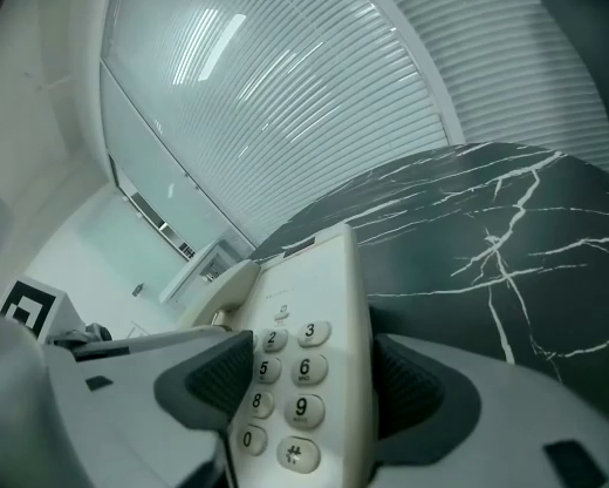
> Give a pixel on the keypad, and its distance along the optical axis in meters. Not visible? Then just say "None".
(287, 398), 0.066 metres
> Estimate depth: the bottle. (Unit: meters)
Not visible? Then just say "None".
None
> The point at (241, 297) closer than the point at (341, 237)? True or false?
False
